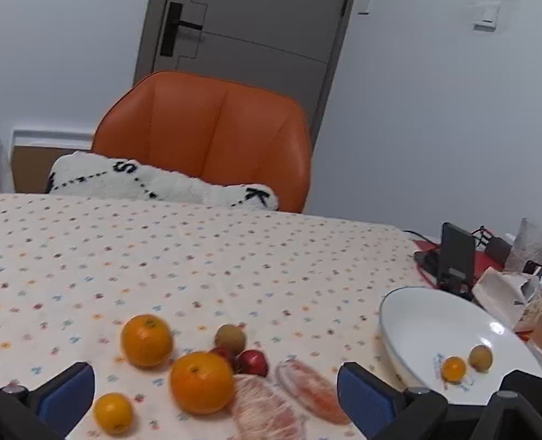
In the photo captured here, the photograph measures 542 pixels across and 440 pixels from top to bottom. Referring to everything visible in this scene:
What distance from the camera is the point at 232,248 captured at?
480mm

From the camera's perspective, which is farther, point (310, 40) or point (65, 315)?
point (310, 40)

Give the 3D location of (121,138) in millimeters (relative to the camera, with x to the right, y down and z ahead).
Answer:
(-313, -180, 819)

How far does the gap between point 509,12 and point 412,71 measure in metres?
0.47

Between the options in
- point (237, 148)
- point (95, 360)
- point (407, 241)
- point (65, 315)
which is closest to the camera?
point (95, 360)

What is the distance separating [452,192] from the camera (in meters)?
1.18

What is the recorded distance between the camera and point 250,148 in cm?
86.7

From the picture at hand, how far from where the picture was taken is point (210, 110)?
883mm

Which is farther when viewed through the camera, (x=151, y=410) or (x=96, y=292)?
(x=96, y=292)

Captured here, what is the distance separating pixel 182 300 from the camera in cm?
35.5

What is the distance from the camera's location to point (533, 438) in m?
0.07

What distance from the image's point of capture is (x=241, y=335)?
0.985 ft

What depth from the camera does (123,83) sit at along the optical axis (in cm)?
154.7

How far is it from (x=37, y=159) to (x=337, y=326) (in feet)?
4.99

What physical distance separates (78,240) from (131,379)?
0.21 metres

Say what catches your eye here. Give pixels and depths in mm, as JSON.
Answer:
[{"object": "brown round fruit", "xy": [230, 337], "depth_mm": 296}, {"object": "white cushion", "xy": [162, 184], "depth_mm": 784}, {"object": "dotted tablecloth", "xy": [57, 278], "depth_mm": 331}, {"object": "orange chair", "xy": [205, 140], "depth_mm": 891}, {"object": "small orange fruit", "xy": [113, 414], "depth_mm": 203}]

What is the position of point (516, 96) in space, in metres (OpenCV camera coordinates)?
(0.699, -0.365, 0.965)

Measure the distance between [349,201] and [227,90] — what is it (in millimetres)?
912
